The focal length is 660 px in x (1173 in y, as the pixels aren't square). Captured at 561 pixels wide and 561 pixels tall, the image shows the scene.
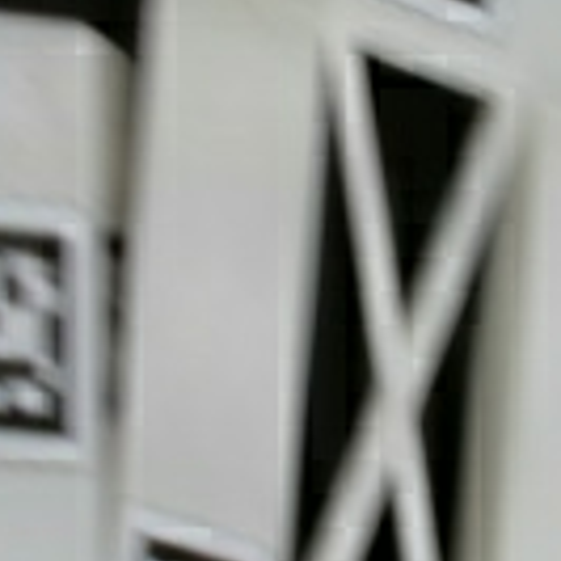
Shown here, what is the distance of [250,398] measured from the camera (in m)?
0.122

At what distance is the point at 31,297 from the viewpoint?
122 millimetres

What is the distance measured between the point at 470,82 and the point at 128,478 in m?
0.077

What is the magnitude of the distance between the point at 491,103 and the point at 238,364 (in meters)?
0.057

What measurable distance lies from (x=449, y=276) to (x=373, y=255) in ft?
0.051

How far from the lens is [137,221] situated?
0.404 feet

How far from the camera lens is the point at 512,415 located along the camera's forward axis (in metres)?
0.122

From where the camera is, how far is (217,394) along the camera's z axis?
0.122m

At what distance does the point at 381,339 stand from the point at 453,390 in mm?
25

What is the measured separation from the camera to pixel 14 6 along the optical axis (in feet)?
0.491

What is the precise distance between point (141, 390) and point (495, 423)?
6.8 centimetres

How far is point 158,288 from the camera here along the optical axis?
0.402ft

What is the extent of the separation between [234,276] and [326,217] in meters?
0.030

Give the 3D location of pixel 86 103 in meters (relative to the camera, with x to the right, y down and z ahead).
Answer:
(-0.033, -0.017, 0.121)

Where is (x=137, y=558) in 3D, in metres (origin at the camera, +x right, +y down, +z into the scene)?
(-0.026, 0.028, 0.123)

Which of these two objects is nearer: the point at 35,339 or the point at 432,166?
the point at 35,339

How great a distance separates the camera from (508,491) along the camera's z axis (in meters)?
0.122

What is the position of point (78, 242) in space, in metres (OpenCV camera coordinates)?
(-0.035, -0.004, 0.122)

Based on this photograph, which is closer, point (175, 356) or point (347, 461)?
point (175, 356)

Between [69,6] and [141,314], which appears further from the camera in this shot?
[69,6]

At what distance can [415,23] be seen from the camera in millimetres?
127
